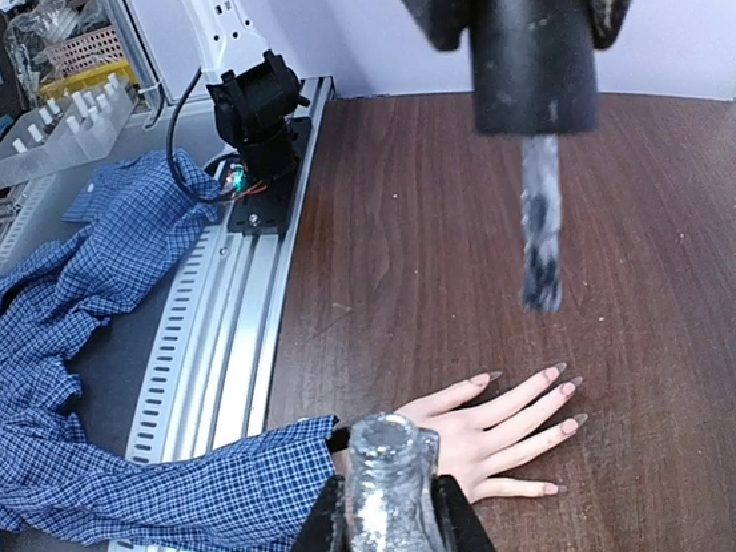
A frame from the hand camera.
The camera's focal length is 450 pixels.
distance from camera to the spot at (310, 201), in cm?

49.4

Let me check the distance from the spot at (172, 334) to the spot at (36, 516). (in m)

0.222

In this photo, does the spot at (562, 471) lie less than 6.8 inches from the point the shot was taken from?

No

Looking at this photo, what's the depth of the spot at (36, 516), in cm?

27.7

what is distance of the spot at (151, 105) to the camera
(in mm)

659

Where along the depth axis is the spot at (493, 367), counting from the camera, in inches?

13.9

